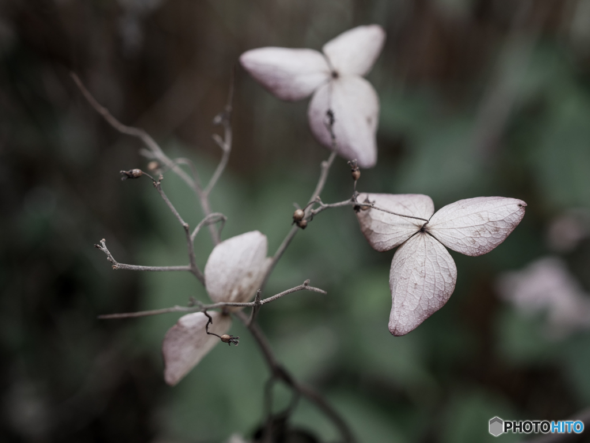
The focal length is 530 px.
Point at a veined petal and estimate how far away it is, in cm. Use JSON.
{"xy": [419, 281], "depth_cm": 9.0}
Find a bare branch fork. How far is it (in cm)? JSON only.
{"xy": [214, 305], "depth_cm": 9.2}
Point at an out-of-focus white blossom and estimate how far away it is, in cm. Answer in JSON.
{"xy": [329, 87], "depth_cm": 11.8}
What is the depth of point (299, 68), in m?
0.116
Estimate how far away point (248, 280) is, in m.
0.098
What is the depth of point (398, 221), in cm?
9.5
